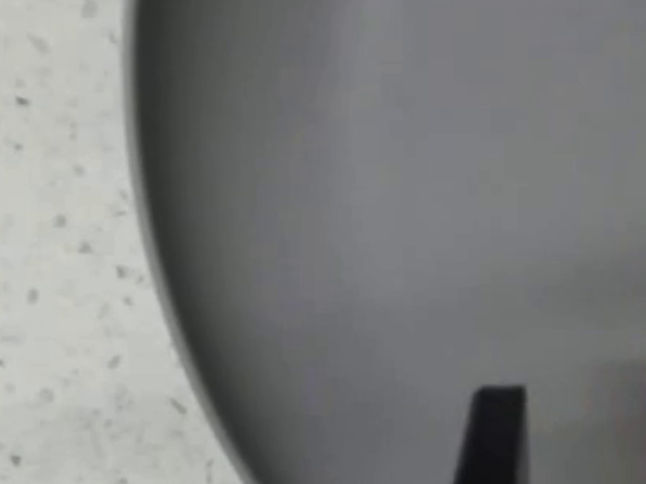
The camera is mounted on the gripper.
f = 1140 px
Operator: Find the distance between the point at (457, 262) and the camera.
Robot: In this image, the depth of the point at (457, 262) is roughly 21.1 centimeters.
Operator: Estimate how far from the lens the point at (333, 375) is.
Robot: Along the camera's viewing axis, the point at (333, 375) is 22.1 centimeters out.
Operator: What is the depth value of the point at (618, 326)?
Robot: The point at (618, 326) is at a depth of 20.3 centimeters.
Operator: Distance from the point at (333, 375) to the point at (457, 262)?
Robot: Measured point to point, the point at (457, 262) and the point at (333, 375) are 3.3 centimeters apart.
Operator: Which is the more distant of the point at (33, 346) and the point at (163, 93)?
Robot: Between the point at (33, 346) and the point at (163, 93), the one lying at greater depth is the point at (33, 346).
Operator: What distance is the point at (482, 149) from the camera at?
Robot: From the lens, the point at (482, 149) is about 20.4 centimeters away.
Operator: How far away from the viewer does the point at (446, 473) sit?
Robot: The z-distance from the camera to the point at (446, 473) is 22.0 centimeters.
Operator: Kindly provide the distance between the point at (618, 326) and the point at (482, 149).
Robot: The vector from the point at (618, 326) to the point at (482, 149) has a length of 4.1 centimeters.
